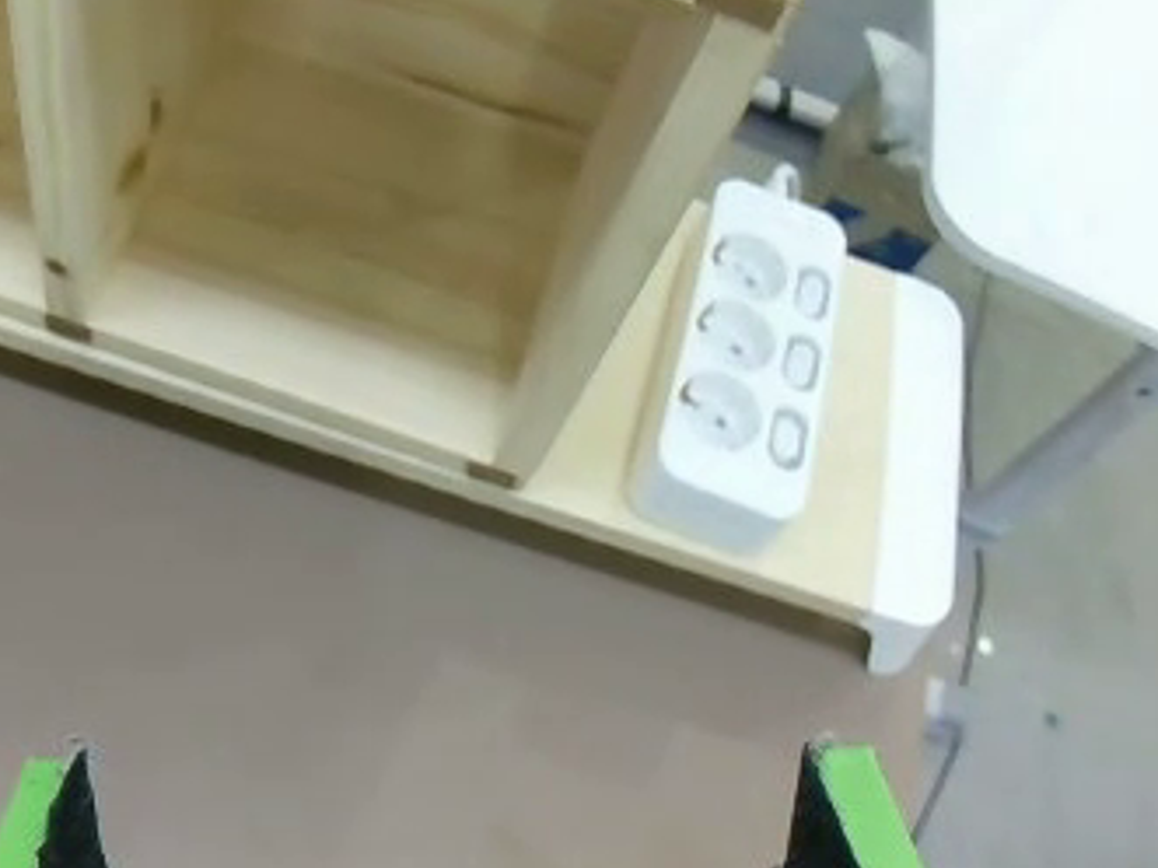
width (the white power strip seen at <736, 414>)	7.0 cm
